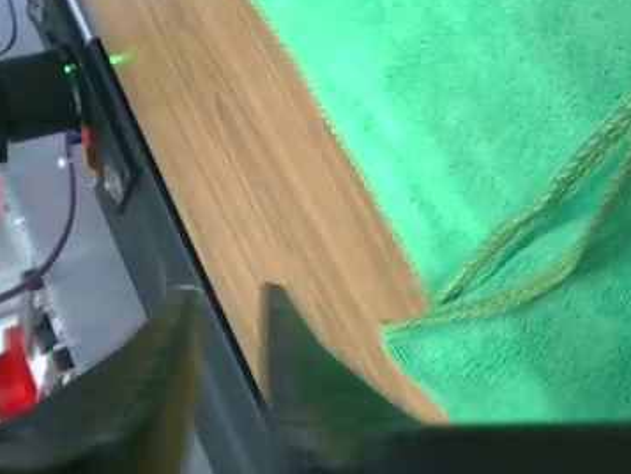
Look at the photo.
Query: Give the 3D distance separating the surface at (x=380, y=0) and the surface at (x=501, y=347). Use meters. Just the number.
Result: 0.110
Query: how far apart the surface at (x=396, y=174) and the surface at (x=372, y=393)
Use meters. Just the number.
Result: 0.153
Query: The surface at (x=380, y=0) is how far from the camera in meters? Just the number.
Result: 0.216
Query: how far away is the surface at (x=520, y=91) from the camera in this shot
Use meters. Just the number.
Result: 0.185
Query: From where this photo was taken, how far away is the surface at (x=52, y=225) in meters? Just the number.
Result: 0.759
